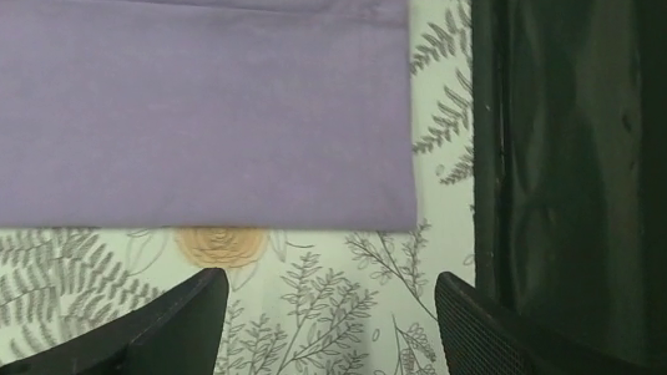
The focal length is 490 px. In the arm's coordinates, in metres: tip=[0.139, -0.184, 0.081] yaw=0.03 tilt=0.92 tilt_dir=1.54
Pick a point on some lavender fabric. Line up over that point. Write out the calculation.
Lavender fabric: at (148, 71)
Going straight down, the gripper lands at: (317, 269)
Error right in the picture: about -0.074 m
Error up in the picture: about 0.085 m
Picture right, in the arm's axes = (cos(yaw), sin(yaw)) = (cos(0.03), sin(0.03)) = (1.000, 0.030)
Picture up, in the arm's axes = (-sin(yaw), cos(yaw)) = (-0.030, 1.000)
Move = error right * picture right + error up * picture up = -0.074 * (1.000, 0.030) + 0.085 * (-0.030, 1.000) = (-0.077, 0.083) m
Target = tip + move = (0.139, -0.184) + (-0.077, 0.083) = (0.062, -0.101) m
Distance to move = sqrt((-0.077)^2 + 0.083^2) = 0.113 m
Lined up to begin with (within 0.02 m)? 0.113 >= 0.02, so no
